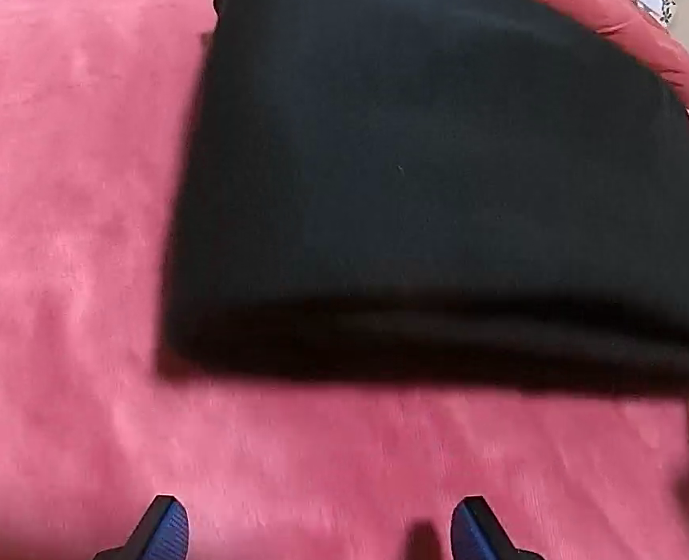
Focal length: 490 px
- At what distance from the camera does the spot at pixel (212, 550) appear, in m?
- 0.104 meters
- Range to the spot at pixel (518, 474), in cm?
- 14.5 centimeters
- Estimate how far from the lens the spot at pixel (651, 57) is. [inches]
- 43.0 inches
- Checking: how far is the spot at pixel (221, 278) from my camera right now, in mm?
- 111 millimeters
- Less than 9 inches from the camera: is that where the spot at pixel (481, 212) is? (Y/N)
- Y
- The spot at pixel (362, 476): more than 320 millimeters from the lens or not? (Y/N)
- N
